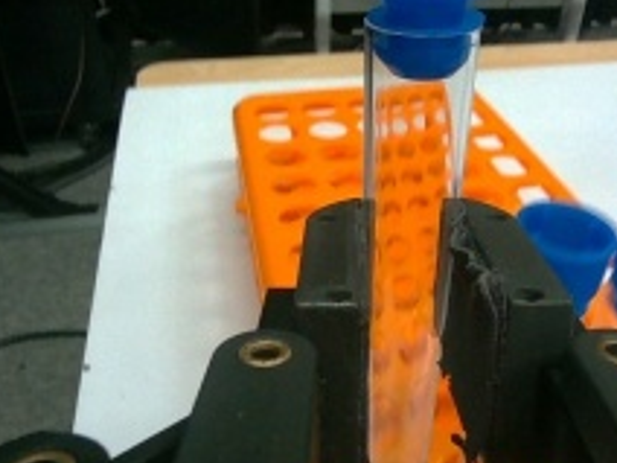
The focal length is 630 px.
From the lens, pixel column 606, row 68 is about 47 centimeters away.
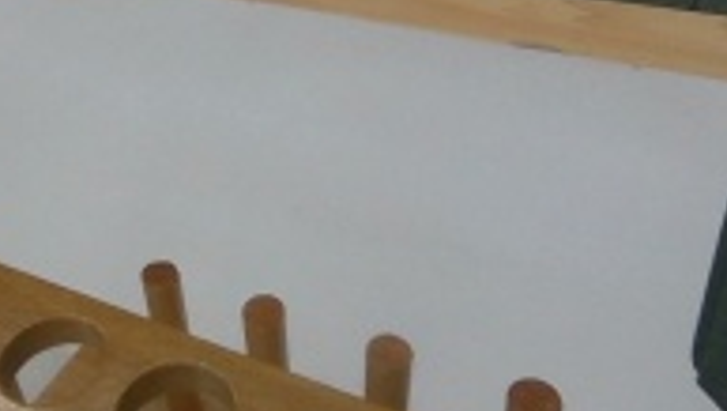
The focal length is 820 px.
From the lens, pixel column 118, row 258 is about 30 centimeters away.
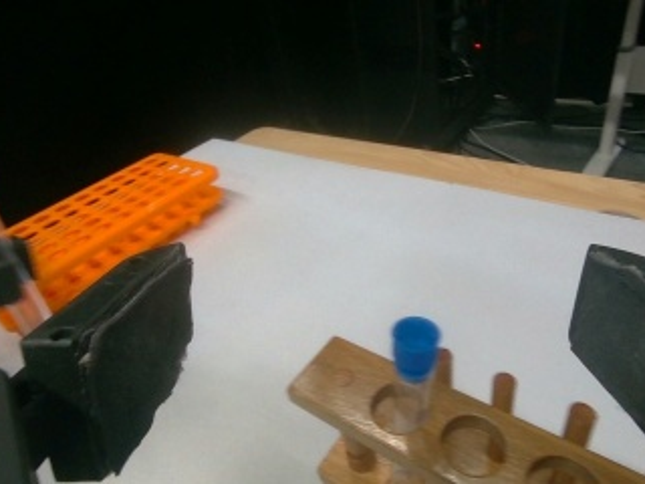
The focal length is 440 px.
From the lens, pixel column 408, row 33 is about 143 centimeters away.
